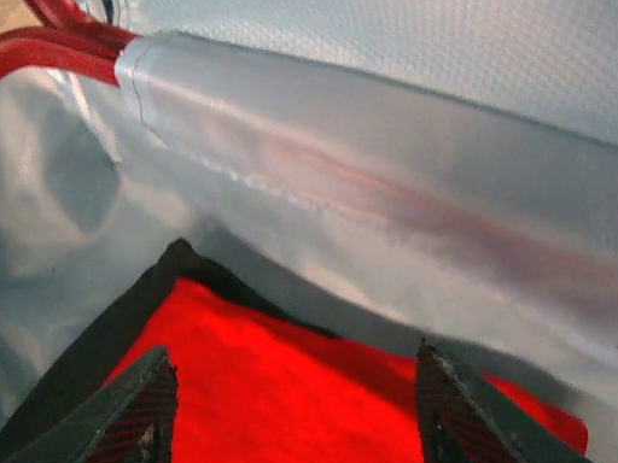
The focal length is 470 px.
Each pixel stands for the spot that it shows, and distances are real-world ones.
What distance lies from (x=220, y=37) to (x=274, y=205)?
0.09 m

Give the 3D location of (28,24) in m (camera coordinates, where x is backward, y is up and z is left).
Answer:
(-0.405, 0.187, 0.254)

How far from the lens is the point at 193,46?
0.22m

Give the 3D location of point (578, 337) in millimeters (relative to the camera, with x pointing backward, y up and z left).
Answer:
(-204, -44, -113)

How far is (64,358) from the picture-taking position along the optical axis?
24.1 cm

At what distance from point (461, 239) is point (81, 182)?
0.24 metres

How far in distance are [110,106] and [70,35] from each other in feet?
0.13

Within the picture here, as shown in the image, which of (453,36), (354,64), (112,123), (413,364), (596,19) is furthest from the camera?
(112,123)

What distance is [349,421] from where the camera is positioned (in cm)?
20.6

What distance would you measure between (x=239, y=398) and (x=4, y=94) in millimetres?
207

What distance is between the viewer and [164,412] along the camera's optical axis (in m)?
0.09

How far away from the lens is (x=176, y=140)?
0.24m

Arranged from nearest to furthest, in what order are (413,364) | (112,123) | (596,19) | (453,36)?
1. (596,19)
2. (453,36)
3. (413,364)
4. (112,123)

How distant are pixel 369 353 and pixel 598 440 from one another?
10.9 cm

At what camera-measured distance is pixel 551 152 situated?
0.559 ft

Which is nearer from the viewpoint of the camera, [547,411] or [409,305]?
[547,411]

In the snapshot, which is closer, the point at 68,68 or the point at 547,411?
the point at 547,411

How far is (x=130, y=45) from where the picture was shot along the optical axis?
21.8 centimetres

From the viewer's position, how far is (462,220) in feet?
0.60

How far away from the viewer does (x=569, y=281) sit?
0.18 meters

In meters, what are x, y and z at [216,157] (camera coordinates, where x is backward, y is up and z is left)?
(-0.237, 0.038, 0.047)

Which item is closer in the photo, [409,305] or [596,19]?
[596,19]

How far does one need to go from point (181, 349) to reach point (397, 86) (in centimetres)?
15.3
